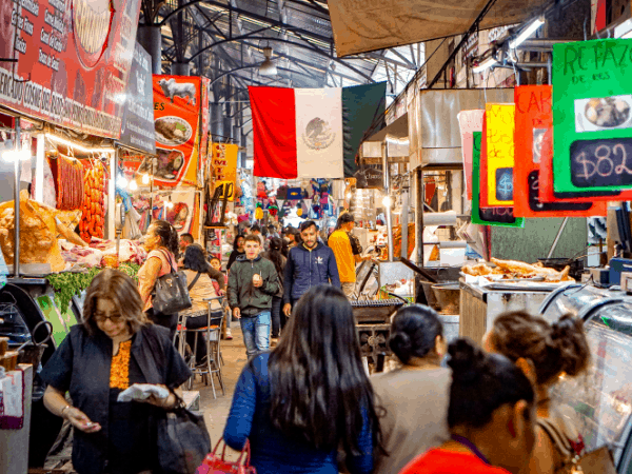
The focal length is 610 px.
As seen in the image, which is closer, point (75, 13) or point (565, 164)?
point (565, 164)

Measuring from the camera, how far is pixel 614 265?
3912 millimetres

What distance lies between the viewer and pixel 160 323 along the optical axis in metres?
6.16

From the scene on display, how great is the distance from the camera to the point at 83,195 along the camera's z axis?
274 inches

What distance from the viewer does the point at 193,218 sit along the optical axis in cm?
1197

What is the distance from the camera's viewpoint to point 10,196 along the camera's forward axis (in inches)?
281

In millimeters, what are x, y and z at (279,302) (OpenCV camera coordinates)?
(-540, 979, 9039)

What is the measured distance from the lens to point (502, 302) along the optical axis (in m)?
4.39

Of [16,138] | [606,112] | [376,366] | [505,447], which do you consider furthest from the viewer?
[376,366]

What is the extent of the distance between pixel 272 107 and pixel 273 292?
5.74m

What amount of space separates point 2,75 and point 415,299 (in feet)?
18.2

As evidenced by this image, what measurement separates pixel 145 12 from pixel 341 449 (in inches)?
433

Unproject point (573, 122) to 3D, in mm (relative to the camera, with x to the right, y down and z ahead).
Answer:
(1567, -695, 3699)

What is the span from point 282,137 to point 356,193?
1035 centimetres

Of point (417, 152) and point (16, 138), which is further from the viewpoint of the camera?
point (417, 152)

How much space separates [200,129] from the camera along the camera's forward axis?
1158 centimetres

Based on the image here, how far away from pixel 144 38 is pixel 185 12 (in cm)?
982

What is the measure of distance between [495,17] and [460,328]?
3181mm

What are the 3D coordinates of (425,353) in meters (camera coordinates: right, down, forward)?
(0.46, 0.50, 2.59)

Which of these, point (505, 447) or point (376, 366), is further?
point (376, 366)

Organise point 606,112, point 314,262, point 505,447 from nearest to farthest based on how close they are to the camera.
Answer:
point 505,447 → point 606,112 → point 314,262

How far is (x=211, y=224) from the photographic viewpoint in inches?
528

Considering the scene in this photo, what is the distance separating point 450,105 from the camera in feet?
25.9
